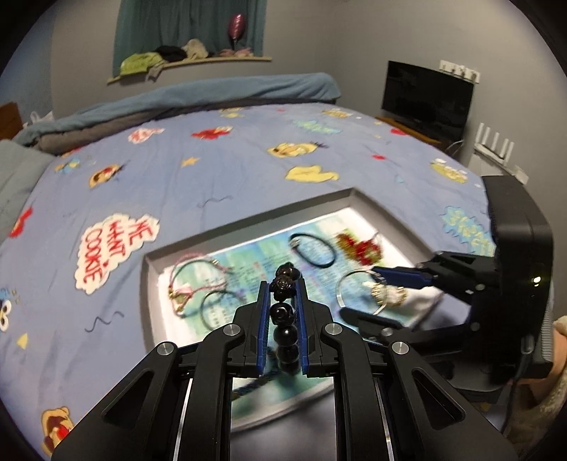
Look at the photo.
I want the one farther from the camera, the grey tray seen at (248, 221) or pixel (382, 179).
Answer: pixel (382, 179)
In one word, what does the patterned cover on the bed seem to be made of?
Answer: Fabric
Give the depth of pixel (336, 330) relative to the camera. Measure in inches. Leave out the unit.
Answer: 3.0
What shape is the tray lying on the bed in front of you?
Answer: The tray is rectangular.
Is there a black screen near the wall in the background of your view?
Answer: Yes, on the right side.
